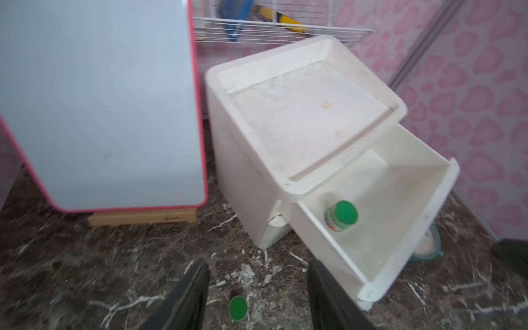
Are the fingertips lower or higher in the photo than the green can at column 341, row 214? The fingertips are lower in the photo.
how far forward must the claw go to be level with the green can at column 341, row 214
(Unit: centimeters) 13.8 cm ahead.
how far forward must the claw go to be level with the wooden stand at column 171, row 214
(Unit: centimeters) 21.4 cm ahead.
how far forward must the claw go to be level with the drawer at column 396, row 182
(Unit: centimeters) 22.6 cm ahead.
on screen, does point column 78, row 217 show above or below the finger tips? In the photo, point column 78, row 217 is above the finger tips.
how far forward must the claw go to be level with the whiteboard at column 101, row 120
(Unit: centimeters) 21.1 cm ahead.
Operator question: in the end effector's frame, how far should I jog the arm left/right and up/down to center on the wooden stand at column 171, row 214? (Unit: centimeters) It's 16.6 cm to the left and 15.4 cm down.
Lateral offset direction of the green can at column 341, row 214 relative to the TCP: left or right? For the green can at column 341, row 214, it's right.
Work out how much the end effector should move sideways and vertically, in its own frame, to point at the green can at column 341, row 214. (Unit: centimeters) The alignment correction needed for the green can at column 341, row 214 in the gripper's frame is 11.7 cm to the right and 8.7 cm down.
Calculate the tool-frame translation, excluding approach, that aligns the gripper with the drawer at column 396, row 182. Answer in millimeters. The alignment correction needed for the drawer at column 396, row 182 in the gripper's own frame is 257 mm to the right and 94 mm down.
